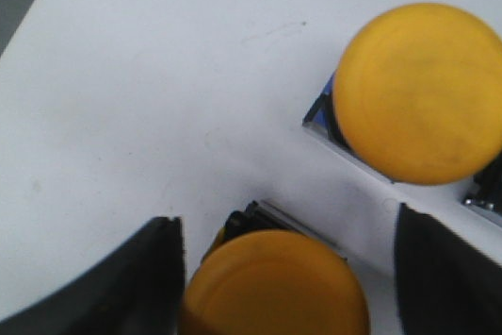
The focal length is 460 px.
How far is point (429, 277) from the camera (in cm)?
10.3
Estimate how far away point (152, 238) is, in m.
0.104
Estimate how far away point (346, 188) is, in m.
0.168
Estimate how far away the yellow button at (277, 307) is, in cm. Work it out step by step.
Actual size: about 3.7 cm
Opposite edges: (183, 307), (366, 307)
Apparent size = 366 - 183 = 183 px
Depth = focal length * actual size / apparent size = 460 * 3.7 / 183 = 9.3 cm
